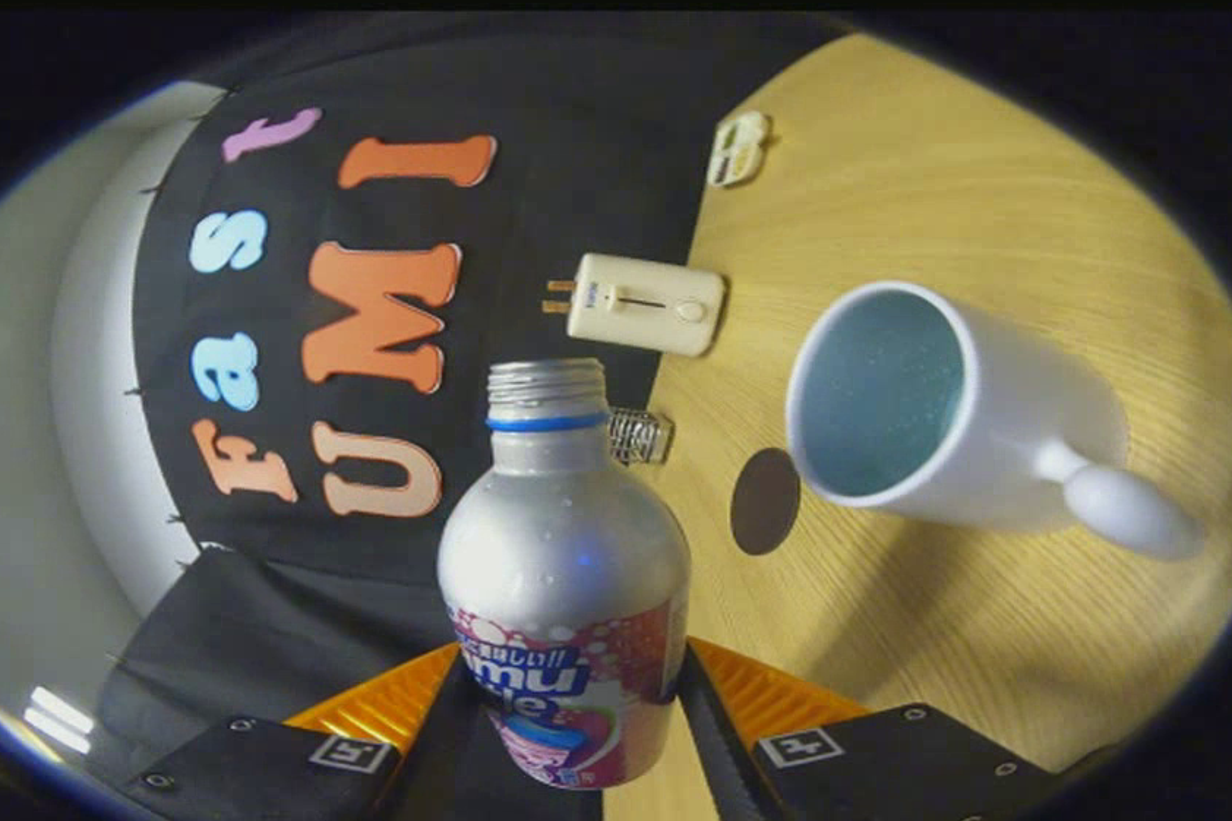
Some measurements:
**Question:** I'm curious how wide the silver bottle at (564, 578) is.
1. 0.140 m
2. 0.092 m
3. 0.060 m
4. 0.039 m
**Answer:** 3.

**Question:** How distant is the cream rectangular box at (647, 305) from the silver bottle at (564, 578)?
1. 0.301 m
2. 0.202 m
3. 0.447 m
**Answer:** 3.

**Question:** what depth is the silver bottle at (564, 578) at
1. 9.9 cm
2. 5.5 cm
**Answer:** 1.

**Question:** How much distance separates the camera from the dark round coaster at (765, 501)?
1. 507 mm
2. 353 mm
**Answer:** 2.

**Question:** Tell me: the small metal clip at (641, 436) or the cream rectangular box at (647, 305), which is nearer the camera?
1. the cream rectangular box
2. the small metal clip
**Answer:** 1.

